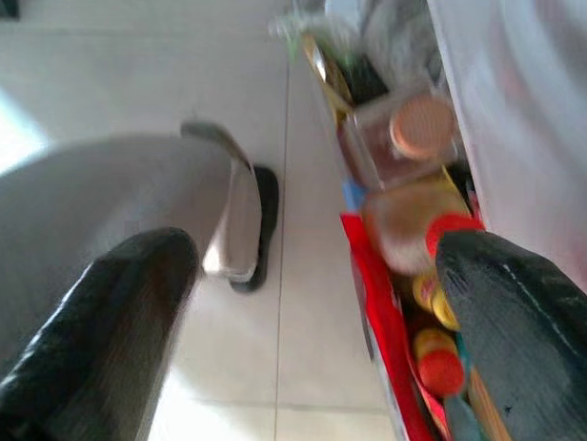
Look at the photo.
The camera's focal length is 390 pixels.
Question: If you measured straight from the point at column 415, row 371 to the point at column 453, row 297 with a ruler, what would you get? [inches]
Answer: The vector from the point at column 415, row 371 to the point at column 453, row 297 has a length of 8.1 inches.

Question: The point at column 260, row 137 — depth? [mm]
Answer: The camera is separated from the point at column 260, row 137 by 600 millimeters.

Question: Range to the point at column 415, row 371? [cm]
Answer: From the lens, the point at column 415, row 371 is about 27.5 centimeters away.

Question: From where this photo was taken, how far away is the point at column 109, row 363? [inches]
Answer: Relative to the camera, the point at column 109, row 363 sits at a depth of 2.4 inches.

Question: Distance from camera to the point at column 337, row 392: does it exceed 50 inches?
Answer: No.

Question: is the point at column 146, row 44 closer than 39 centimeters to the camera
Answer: No.

